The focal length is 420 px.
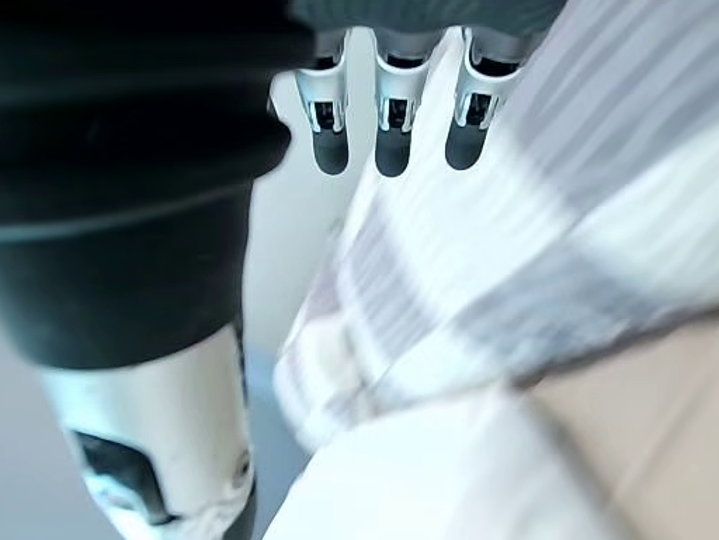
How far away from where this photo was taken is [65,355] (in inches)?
2.51

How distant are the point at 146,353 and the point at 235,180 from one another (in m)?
0.030

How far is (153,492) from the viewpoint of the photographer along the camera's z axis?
7.8 cm

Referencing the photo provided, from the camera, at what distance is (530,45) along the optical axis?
4.00 inches

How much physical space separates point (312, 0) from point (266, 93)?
19 mm

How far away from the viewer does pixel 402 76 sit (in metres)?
0.144

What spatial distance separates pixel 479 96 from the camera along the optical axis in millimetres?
138

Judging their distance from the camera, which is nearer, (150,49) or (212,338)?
(150,49)

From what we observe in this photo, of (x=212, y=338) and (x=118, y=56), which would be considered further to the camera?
(x=212, y=338)

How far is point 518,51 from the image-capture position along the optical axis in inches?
4.22

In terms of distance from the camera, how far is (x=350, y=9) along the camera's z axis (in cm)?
7.0

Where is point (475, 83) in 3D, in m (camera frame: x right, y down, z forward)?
(0.036, -0.058, 0.132)

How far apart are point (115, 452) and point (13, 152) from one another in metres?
0.051

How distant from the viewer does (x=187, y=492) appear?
3.19 inches

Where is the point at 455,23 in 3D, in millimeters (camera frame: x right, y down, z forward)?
(18, -46, 79)

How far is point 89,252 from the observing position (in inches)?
2.17

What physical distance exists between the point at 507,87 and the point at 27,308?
13.2 cm

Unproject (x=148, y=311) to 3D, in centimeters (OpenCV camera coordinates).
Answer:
(-3.1, 0.6, 6.3)

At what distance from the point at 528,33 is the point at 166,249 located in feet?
0.260

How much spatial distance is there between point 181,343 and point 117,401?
0.046 ft
